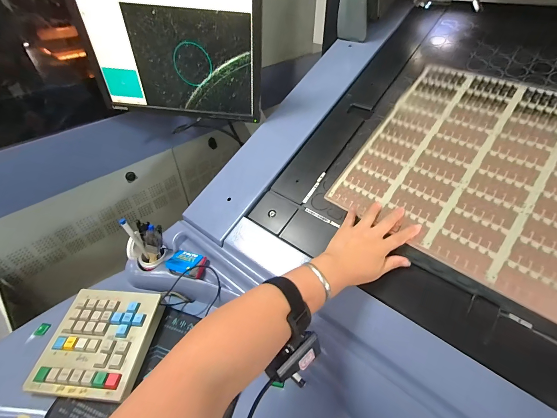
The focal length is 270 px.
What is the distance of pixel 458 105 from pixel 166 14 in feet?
1.951

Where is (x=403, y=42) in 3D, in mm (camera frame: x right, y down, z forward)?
(309, -414, 672)

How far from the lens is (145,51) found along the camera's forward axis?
573 mm

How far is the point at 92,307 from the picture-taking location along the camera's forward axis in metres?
0.480

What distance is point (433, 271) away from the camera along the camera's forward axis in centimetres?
41.0

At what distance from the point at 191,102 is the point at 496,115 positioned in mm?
633

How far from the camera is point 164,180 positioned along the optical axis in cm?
102.4

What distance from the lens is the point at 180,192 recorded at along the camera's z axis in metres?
1.104

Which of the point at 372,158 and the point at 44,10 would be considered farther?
the point at 44,10

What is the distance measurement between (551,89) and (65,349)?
3.137ft

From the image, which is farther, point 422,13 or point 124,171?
point 124,171

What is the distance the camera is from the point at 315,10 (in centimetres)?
108.3

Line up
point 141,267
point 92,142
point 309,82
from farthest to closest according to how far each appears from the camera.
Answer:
1. point 92,142
2. point 309,82
3. point 141,267

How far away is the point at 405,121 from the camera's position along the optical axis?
21.52 inches

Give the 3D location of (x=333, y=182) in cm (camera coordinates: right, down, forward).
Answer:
(10.5, -5.2, 52.6)

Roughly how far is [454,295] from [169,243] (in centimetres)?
49.9

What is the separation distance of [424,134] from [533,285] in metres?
0.295

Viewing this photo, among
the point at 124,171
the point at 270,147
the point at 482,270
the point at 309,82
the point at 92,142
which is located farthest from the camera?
the point at 124,171

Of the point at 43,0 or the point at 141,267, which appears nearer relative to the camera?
the point at 141,267

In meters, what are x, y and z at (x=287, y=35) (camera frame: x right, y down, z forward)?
(0.038, -0.730, 1.137)

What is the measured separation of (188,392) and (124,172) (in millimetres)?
833

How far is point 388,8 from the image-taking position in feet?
2.379

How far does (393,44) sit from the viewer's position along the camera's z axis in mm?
675
